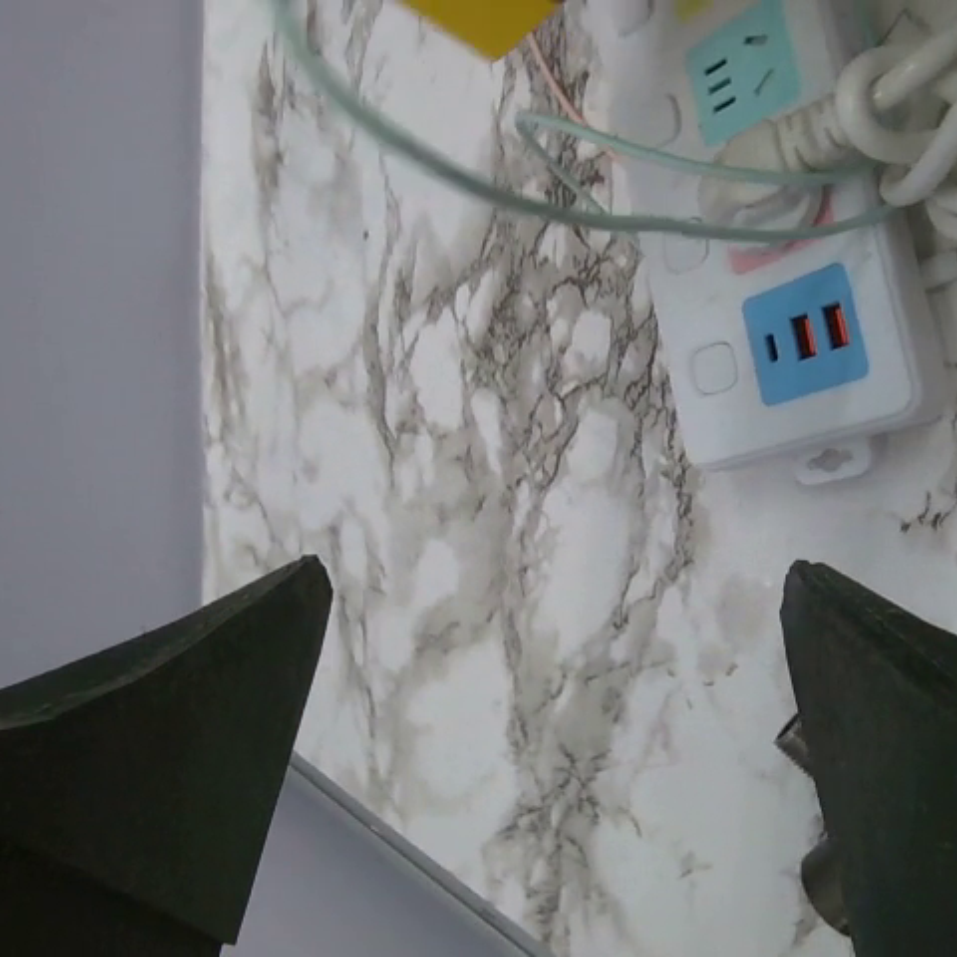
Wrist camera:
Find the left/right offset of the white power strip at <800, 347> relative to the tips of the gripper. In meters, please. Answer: right 0.068 m
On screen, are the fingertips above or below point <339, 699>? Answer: above
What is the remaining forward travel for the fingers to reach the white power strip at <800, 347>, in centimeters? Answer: 9.9 cm
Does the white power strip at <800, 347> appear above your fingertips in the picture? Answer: yes
